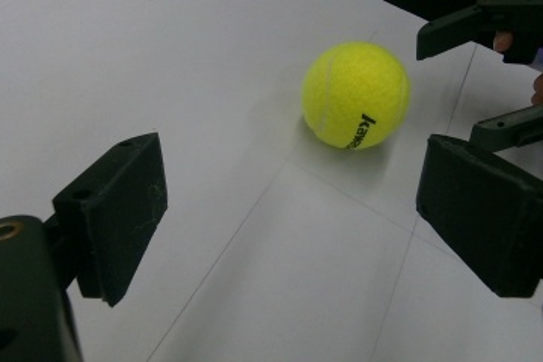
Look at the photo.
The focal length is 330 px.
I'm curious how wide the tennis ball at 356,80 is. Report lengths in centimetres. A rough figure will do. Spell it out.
six centimetres
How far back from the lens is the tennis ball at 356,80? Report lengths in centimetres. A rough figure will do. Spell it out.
eighteen centimetres
